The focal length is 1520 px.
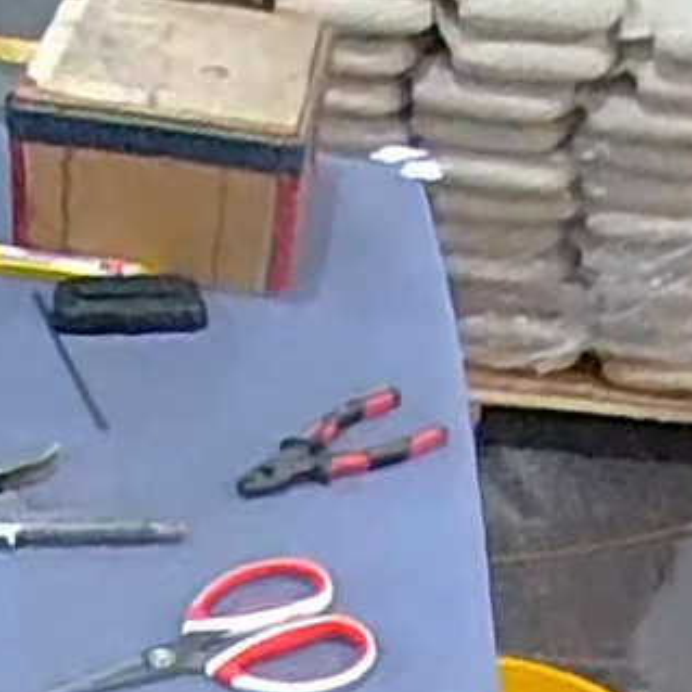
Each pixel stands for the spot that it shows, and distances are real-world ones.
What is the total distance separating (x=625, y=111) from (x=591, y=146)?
0.058 metres

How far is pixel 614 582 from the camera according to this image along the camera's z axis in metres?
2.083

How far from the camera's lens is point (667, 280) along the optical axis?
6.908ft

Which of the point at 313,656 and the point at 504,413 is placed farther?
the point at 504,413

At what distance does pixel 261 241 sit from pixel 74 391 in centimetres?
19.5

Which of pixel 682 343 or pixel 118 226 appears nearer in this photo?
pixel 118 226

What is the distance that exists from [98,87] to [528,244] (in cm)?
106.5

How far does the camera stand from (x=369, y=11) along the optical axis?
1.835m

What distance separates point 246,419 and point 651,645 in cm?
108.1

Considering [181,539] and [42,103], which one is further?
[42,103]

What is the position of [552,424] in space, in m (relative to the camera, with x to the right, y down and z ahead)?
(0.297, 0.115, 2.236)

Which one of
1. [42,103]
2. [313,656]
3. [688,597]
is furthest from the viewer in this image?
[688,597]

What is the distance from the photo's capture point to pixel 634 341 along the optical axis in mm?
2170

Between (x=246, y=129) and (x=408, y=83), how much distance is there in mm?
833

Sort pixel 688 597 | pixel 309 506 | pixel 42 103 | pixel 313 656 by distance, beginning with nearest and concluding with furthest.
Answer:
1. pixel 313 656
2. pixel 309 506
3. pixel 42 103
4. pixel 688 597

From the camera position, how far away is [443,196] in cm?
204.5

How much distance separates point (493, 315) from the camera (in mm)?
2150

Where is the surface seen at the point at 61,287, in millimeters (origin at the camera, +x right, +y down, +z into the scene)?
(-199, -41, 1059)

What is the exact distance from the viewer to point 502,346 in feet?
7.143

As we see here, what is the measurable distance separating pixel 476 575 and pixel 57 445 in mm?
277

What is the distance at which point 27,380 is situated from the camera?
3.331ft

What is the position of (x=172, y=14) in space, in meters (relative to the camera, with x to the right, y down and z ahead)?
(-0.135, -0.255, 1.200)

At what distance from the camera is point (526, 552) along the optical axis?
210.6cm
